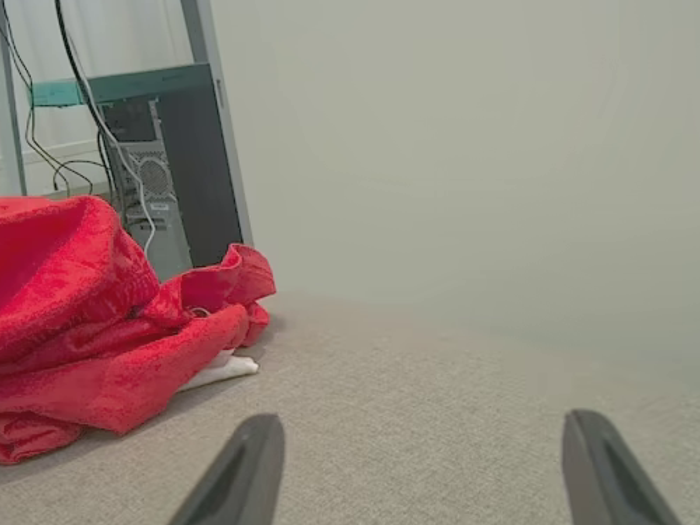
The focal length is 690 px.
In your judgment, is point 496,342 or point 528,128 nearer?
point 496,342

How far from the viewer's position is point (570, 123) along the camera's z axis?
2.038 feet

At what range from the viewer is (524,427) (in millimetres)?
315

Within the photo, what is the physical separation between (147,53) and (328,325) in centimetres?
187.9

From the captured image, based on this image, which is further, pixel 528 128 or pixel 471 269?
pixel 471 269

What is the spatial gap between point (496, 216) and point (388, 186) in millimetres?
147

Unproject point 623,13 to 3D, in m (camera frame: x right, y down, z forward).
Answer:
(0.225, -0.205, 0.564)

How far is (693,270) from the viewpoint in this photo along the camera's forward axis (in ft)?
1.885

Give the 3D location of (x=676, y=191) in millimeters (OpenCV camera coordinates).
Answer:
(277, -61, 569)

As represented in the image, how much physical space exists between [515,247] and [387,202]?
0.174 metres

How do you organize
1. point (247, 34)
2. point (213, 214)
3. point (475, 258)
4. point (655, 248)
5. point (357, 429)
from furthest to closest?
point (213, 214) > point (247, 34) > point (475, 258) > point (655, 248) > point (357, 429)

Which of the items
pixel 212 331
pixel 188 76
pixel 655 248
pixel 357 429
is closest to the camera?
pixel 357 429

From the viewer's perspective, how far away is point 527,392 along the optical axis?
35.4cm

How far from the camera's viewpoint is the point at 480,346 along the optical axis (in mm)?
421

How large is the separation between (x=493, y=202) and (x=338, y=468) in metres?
0.462

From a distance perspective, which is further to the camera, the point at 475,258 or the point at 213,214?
the point at 213,214

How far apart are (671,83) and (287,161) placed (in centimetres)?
49.5

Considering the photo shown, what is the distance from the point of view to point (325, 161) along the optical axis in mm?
860

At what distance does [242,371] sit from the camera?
39.4 centimetres

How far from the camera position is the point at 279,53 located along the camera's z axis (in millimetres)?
864

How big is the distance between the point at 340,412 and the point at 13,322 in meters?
0.151

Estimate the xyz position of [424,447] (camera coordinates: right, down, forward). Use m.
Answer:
(0.033, 0.083, 0.302)

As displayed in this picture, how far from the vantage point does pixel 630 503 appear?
0.273 feet
